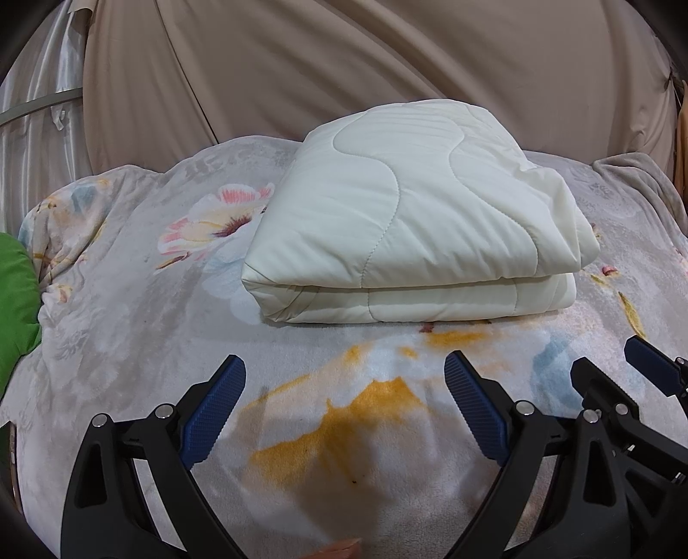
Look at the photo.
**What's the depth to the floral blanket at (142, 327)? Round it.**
20 centimetres

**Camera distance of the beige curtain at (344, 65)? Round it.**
36 centimetres

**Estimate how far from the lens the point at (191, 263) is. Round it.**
28 centimetres

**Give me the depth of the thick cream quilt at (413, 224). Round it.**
14 centimetres

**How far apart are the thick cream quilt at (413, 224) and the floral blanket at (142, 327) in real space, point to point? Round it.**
26 centimetres

